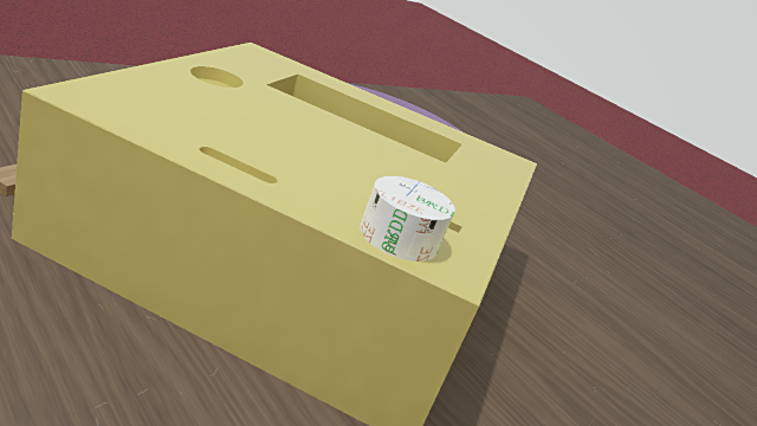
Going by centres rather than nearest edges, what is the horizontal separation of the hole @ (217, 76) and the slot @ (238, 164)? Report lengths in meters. 0.11
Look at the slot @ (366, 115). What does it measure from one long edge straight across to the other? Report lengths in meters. 0.04
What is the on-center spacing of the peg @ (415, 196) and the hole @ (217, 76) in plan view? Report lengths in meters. 0.16
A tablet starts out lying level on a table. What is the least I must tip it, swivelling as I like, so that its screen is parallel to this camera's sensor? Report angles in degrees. 64
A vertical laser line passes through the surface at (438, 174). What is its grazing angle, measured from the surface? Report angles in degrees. 90
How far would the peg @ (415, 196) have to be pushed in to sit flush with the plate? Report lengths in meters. 0.02
